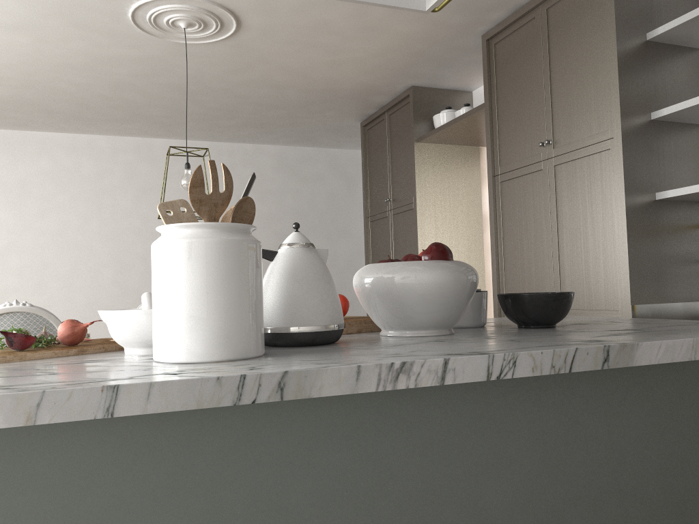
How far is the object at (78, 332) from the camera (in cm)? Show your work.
Edge pixels: (57, 338), (101, 320)
Actual size ≈ 9.1 cm
Size in the image = sqrt((101 - 57)^2 + (338 - 320)^2) = 48 px
Focal length ≈ 610 px
Depth = focal length * actual size / size in the image = 610 * 9.1 / 48 = 115.6 cm
